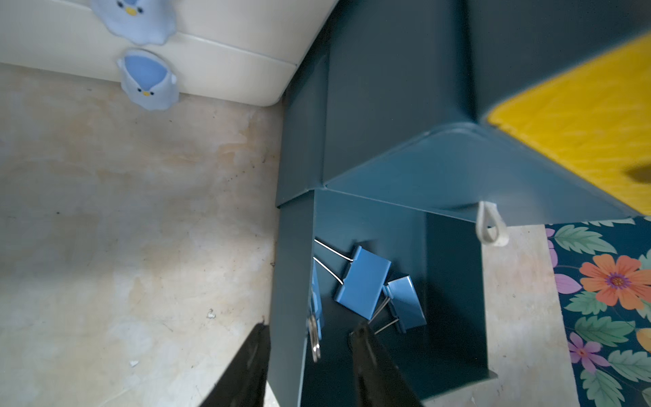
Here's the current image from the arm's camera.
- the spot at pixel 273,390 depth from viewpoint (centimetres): 14.7
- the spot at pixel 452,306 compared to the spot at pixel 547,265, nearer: spot at pixel 452,306
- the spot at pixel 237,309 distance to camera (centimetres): 16.7
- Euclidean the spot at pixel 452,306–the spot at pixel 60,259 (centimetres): 30.6
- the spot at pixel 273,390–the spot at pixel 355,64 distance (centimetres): 18.4
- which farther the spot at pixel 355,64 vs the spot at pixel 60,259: spot at pixel 60,259
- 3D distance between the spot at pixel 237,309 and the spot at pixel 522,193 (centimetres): 18.4
